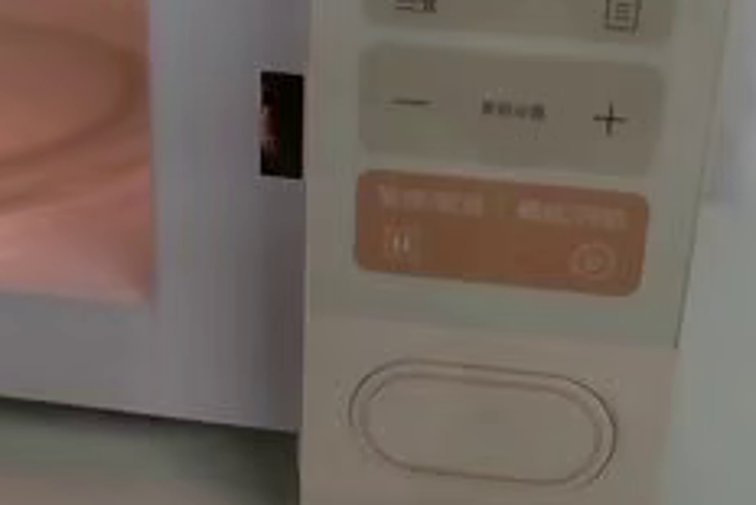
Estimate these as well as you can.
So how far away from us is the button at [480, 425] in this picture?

It's about 11.0 in away.

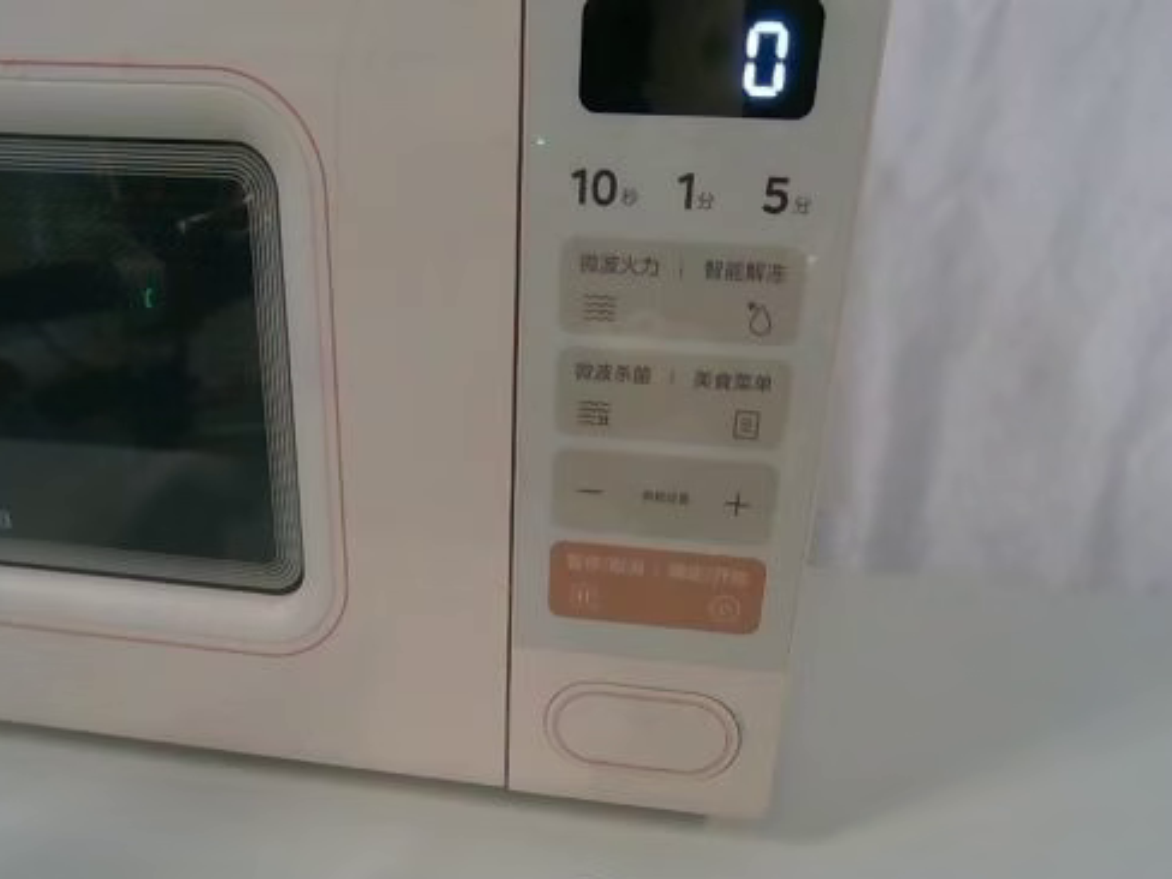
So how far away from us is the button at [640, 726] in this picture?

It's about 11.0 in away.

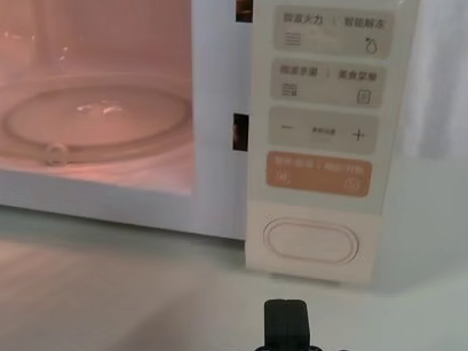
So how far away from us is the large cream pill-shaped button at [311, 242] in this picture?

It's about 10.8 in away.

